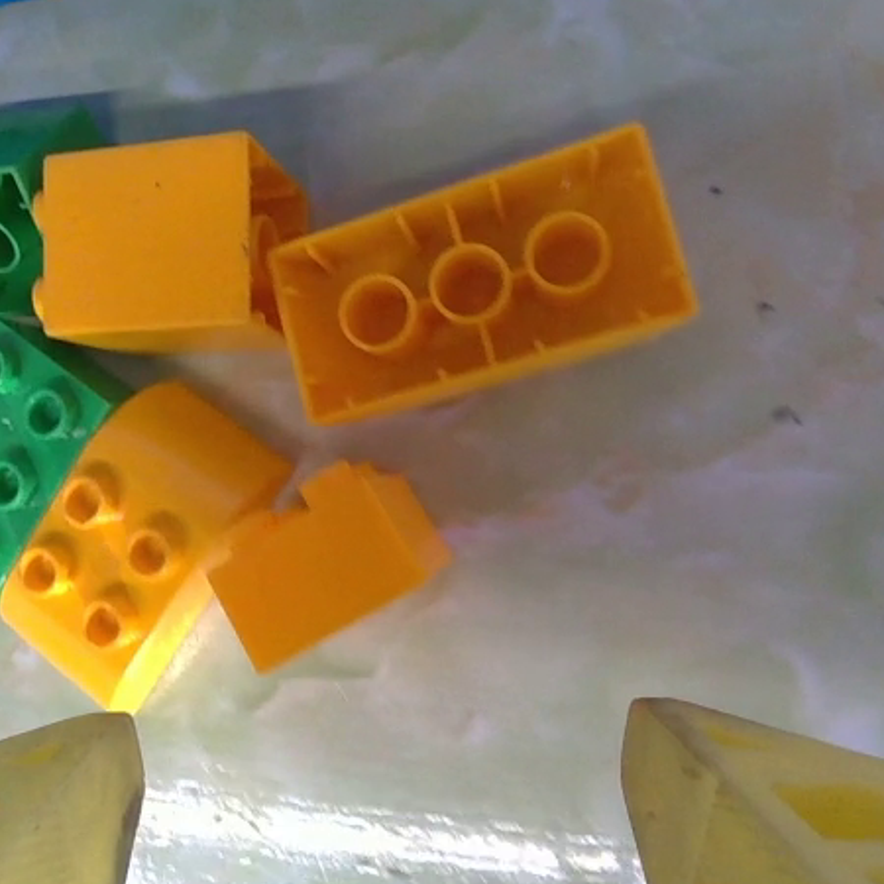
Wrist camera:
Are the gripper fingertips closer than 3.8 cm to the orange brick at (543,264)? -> no
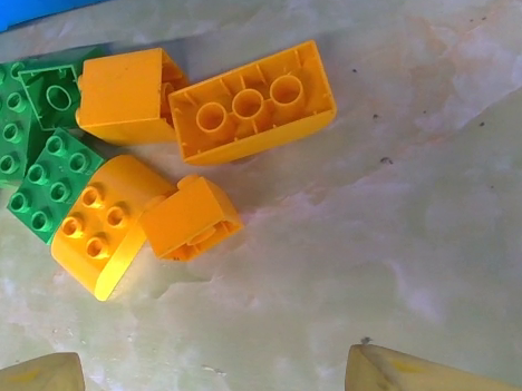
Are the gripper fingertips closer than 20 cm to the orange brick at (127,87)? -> yes
